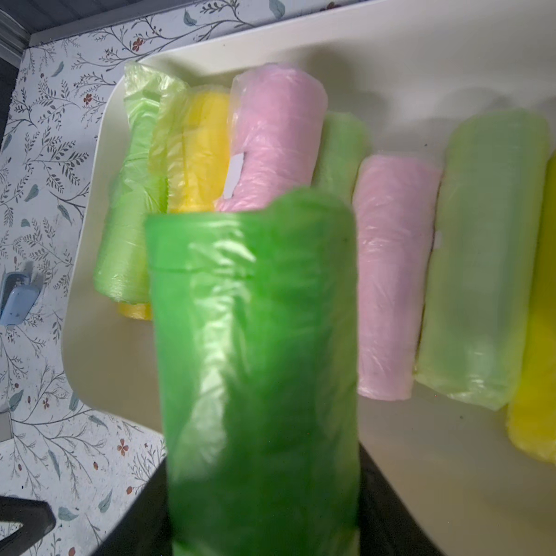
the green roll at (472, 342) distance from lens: 0.157 metres
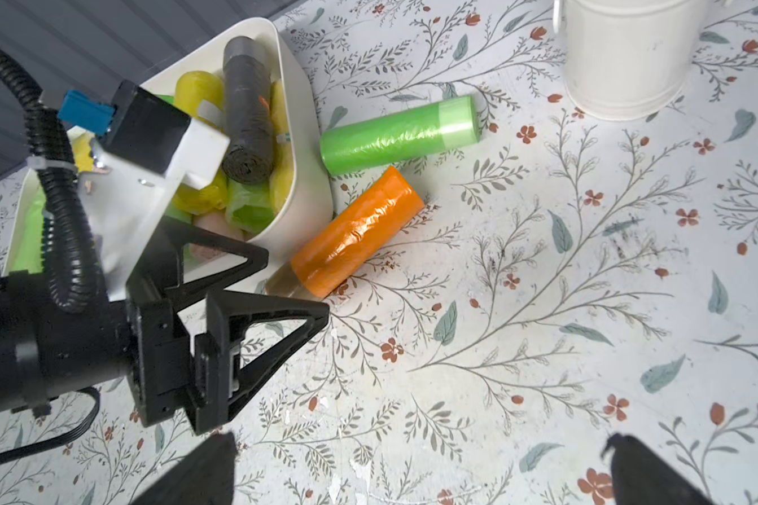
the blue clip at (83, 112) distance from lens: 0.164 metres
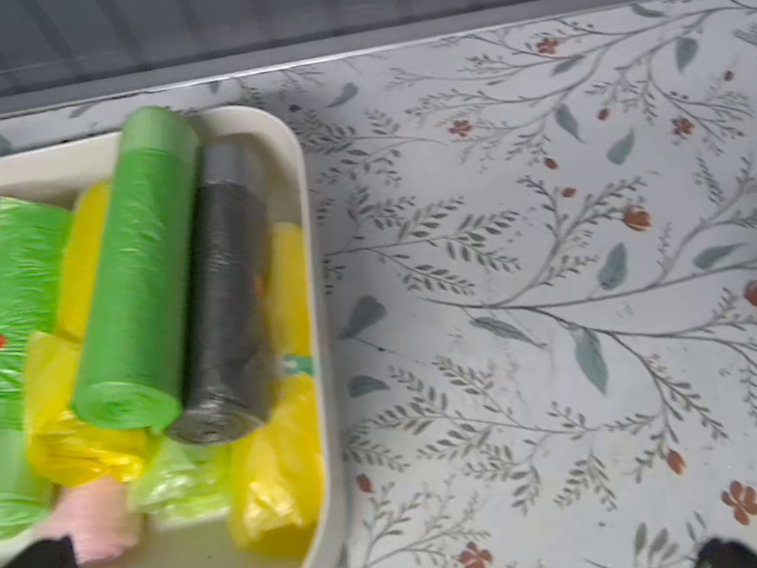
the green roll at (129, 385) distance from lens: 0.250 metres
